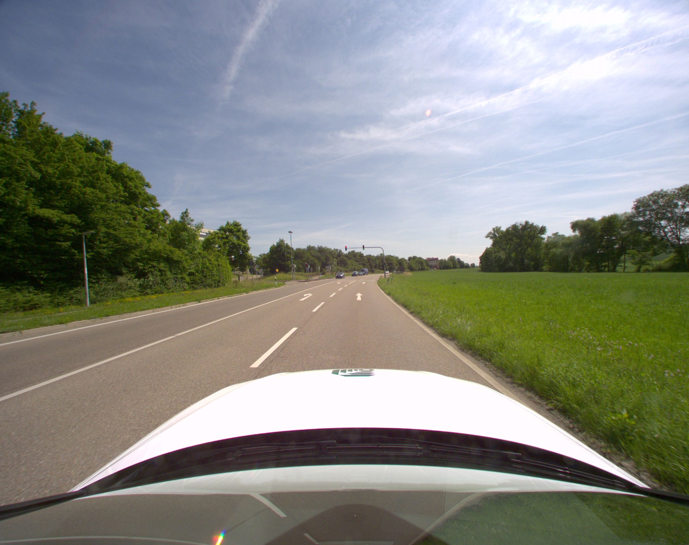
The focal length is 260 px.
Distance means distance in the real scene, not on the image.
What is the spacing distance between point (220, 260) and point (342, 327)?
2794 cm

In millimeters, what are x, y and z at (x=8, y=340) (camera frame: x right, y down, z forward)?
(-8729, 1756, 6596)

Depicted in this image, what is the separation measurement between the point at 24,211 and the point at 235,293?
10.9 metres

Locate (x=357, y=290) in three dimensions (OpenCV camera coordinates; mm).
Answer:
(698, 1627, 21188)

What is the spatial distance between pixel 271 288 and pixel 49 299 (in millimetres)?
14593

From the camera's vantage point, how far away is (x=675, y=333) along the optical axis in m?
5.02

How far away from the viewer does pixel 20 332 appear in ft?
24.1

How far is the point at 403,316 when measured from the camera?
8.89 metres

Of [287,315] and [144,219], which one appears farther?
[144,219]

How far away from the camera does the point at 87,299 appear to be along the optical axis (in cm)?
1555

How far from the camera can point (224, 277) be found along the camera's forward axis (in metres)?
30.6

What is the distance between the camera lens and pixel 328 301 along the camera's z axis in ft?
44.5

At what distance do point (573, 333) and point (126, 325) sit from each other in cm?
1207

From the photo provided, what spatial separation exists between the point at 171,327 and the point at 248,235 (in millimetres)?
34738

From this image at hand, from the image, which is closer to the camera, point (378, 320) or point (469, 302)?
point (378, 320)

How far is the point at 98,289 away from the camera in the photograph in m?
16.1

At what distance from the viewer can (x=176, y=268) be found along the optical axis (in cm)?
2386

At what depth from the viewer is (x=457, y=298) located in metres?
12.7

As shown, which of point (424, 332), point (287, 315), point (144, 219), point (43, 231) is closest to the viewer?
point (424, 332)

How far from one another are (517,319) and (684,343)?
2.92m

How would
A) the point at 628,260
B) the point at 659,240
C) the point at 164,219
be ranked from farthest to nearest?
the point at 628,260 > the point at 659,240 > the point at 164,219

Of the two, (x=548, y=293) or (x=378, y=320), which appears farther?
(x=548, y=293)

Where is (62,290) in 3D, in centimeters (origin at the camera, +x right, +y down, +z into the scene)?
(-1634, 108, 1468)
